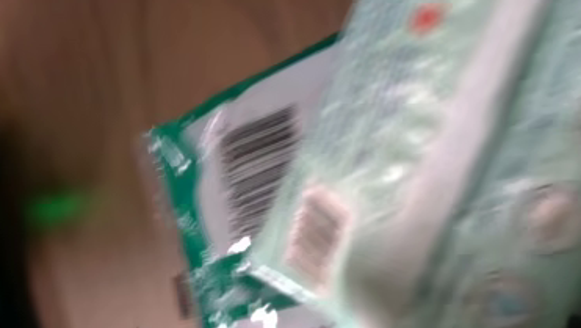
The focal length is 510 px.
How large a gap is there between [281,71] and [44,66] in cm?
14.5

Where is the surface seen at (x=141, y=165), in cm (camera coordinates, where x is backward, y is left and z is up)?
(-21.1, 5.9, -0.1)

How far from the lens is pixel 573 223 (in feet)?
0.276

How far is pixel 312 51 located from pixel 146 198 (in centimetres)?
9.7

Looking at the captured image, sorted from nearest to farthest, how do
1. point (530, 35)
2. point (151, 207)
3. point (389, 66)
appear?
point (530, 35), point (389, 66), point (151, 207)

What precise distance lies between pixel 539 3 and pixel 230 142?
0.105 metres

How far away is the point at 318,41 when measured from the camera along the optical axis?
154 millimetres

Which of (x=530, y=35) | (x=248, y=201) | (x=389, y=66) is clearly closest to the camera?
(x=530, y=35)

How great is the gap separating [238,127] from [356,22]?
0.063m

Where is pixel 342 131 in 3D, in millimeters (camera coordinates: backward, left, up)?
(-118, -12, 8)

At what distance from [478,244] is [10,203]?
0.822 ft

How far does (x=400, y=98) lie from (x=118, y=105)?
148 millimetres

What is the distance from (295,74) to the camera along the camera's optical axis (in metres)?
0.152

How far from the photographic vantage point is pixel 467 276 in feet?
0.326

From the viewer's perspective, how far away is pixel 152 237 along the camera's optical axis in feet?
0.684

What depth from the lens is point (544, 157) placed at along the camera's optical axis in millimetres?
85

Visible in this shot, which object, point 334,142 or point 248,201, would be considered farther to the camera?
point 248,201

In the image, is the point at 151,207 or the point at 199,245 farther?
the point at 151,207

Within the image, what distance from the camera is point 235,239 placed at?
163 millimetres

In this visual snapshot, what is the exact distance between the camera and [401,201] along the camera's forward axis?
10.7 centimetres

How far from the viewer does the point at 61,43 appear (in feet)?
0.789

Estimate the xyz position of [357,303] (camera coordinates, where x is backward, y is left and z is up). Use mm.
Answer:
(-116, -16, -32)

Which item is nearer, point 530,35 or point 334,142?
point 530,35
